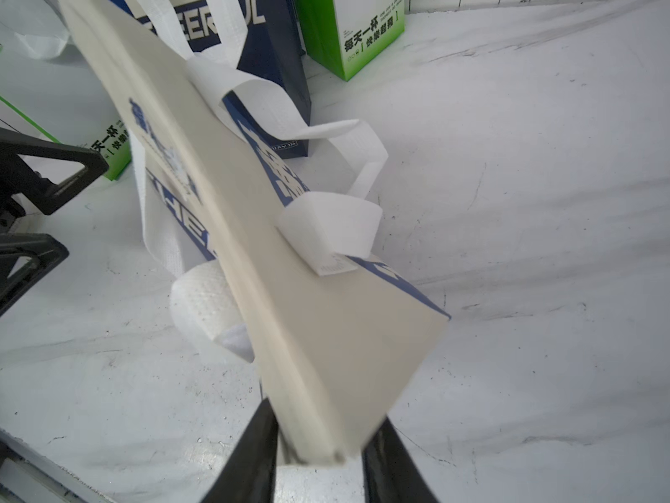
1. What's the as-the-crow-flies distance from the surface at (418, 156) to the surface at (96, 337)?
(A) 468 mm
(B) 292 mm
A
2. From this vantage point, how far off is the surface at (96, 337)?
(A) 517 mm
(B) 342 mm
B
3. Is it the case that the surface at (449, 216) is closer to the camera than the surface at (348, 91)?
(A) Yes
(B) No
A
4. Please tell me the depth of the surface at (643, 361) as seen from the camera.
(A) 251 mm
(B) 134 mm
A
5. Need depth of the surface at (418, 156) from the camera.
(A) 220 mm
(B) 365 mm
B
